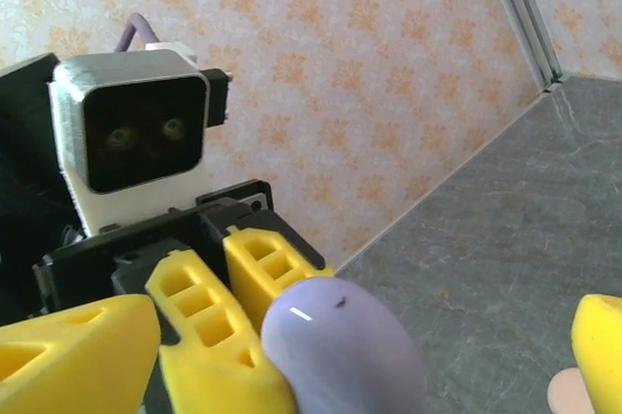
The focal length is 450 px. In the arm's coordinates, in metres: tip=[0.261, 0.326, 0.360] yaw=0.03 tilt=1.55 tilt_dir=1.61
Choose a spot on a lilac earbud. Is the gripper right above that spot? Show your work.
Lilac earbud: at (353, 367)
Going straight down, the gripper lands: below the picture
Error right in the picture ≈ -0.015 m
Error up in the picture ≈ 0.005 m
Picture right, in the arm's axes = (cos(yaw), sin(yaw)) = (cos(0.03), sin(0.03)) = (1.000, 0.030)
Picture up, in the arm's axes = (-sin(yaw), cos(yaw)) = (-0.030, 1.000)
Move = error right · picture right + error up · picture up = -0.015 · (1.000, 0.030) + 0.005 · (-0.030, 1.000) = (-0.015, 0.005) m
Goal = tip + move = (0.261, 0.326) + (-0.015, 0.005) = (0.246, 0.331) m
Length of the move = √((-0.015)² + 0.005²) = 0.016 m
Lined up (within 0.02 m)? 0.016 < 0.02, so yes
